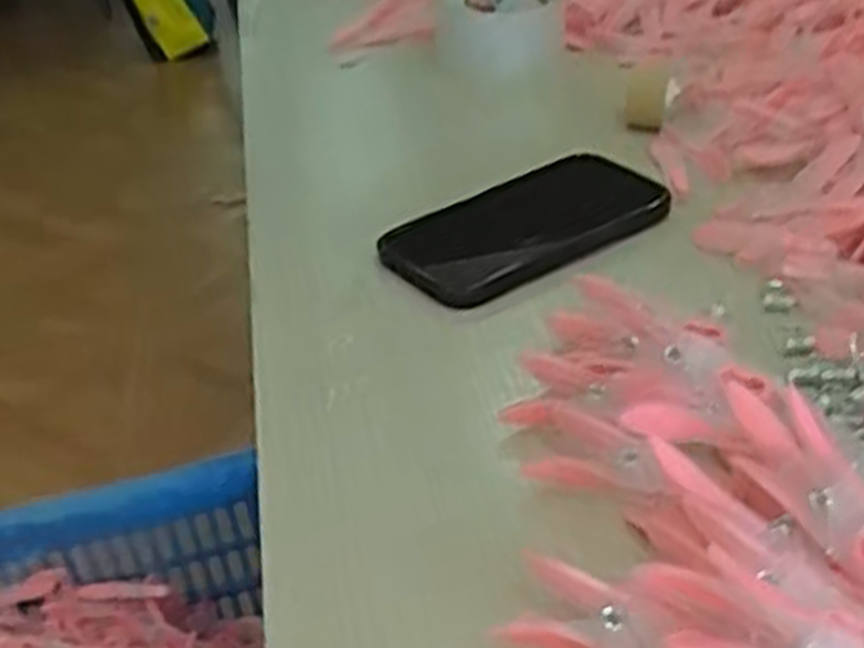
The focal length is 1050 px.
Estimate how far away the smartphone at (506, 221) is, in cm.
55.5
